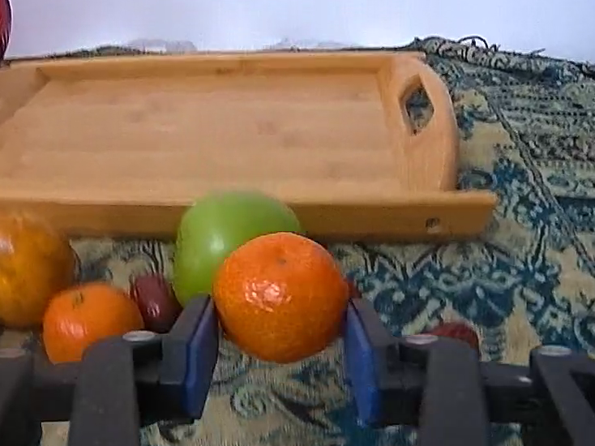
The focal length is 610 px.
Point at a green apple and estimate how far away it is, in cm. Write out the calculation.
Location: (218, 223)
Edges: (173, 266), (276, 199)
Size in the image = √((276 − 173)² + (266 − 199)²) = 123 px
True size ≈ 5.0 cm
Depth = focal length × true size / size in the image = 610 × 5.0 / 123 = 24.8 cm
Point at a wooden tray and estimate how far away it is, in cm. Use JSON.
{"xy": [106, 147], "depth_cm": 39.6}
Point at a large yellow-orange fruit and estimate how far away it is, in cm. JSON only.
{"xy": [15, 260], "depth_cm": 23.6}
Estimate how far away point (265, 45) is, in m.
0.729
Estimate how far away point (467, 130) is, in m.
0.421
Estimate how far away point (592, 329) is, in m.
0.237
